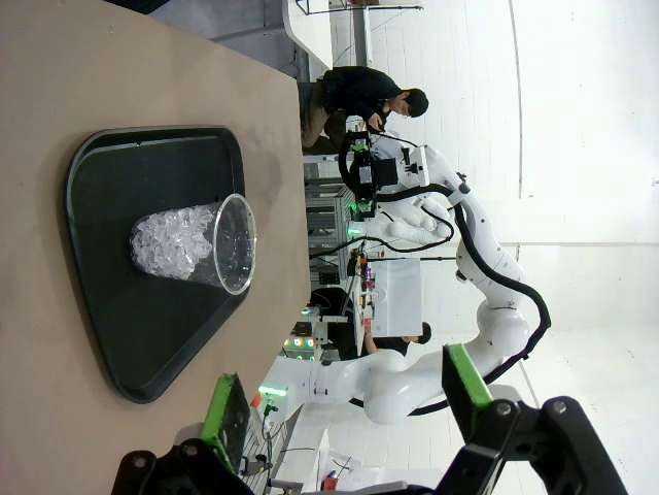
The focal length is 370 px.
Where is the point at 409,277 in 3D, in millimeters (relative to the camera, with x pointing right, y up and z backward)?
(533, -74, -2785)

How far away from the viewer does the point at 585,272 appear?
12.616ft

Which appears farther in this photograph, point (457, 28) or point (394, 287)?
point (457, 28)

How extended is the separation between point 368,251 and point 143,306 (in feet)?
9.475

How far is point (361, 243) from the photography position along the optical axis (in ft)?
9.420

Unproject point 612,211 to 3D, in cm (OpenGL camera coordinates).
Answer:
(324.8, 66.9, -354.9)

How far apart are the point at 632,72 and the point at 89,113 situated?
501.2 cm

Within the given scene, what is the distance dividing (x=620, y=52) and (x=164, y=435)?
199.35 inches

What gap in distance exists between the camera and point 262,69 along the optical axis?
613 mm

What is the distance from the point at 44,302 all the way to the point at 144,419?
18.3 centimetres

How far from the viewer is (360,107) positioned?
2.179m

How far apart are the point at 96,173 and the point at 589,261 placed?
4.784 metres

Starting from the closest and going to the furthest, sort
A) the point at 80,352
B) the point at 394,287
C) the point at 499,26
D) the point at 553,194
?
the point at 80,352
the point at 394,287
the point at 499,26
the point at 553,194

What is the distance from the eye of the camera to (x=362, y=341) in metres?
3.035

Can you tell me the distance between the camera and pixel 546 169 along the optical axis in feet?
11.786

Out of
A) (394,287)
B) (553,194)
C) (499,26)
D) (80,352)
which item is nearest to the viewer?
(80,352)

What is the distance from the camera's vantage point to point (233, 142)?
0.505 metres

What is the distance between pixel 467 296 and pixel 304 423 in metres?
2.383

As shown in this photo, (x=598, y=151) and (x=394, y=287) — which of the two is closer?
(x=394, y=287)

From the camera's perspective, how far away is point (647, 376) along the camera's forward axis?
117.55 inches

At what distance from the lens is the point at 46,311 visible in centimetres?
22.5

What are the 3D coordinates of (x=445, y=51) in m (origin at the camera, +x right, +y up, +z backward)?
(1.123, 2.294, -3.359)
